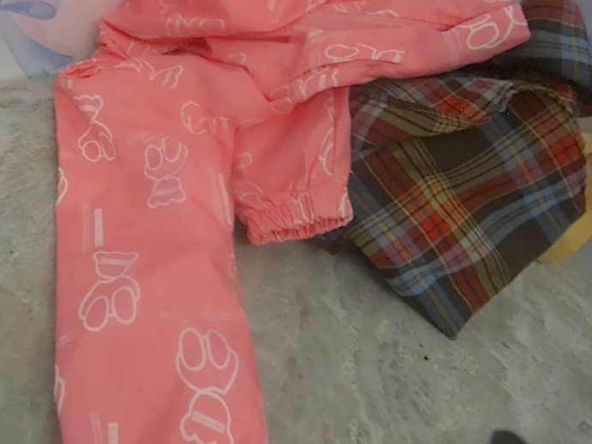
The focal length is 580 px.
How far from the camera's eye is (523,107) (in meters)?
0.468

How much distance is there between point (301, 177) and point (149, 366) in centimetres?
18.3

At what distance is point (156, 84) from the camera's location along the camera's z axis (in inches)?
19.42

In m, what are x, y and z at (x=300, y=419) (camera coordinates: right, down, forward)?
(-0.001, 0.115, 0.396)

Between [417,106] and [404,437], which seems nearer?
[404,437]

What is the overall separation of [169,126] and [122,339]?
19.5 cm

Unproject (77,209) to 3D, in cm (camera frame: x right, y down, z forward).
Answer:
(-17.2, -0.9, 43.1)

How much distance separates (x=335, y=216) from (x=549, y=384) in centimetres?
20.4

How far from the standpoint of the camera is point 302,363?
425mm

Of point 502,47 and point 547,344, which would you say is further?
point 547,344

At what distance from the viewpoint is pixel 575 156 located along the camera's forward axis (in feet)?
1.534

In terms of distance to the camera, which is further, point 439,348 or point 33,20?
point 33,20

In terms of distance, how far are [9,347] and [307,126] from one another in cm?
26.7

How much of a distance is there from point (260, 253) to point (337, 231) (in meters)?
0.064

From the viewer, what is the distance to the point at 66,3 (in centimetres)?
52.8

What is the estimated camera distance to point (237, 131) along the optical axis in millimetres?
493

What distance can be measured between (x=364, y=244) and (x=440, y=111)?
109 mm

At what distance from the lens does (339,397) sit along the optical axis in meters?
0.418

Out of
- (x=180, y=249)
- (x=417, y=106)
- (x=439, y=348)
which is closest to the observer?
(x=180, y=249)

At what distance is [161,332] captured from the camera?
35.3cm

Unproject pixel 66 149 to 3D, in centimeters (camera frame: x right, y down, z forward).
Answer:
(-19.3, -5.7, 45.7)

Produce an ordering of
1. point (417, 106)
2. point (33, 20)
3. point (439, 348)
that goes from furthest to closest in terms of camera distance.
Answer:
point (33, 20) > point (439, 348) > point (417, 106)

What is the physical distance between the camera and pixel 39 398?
13.31 inches
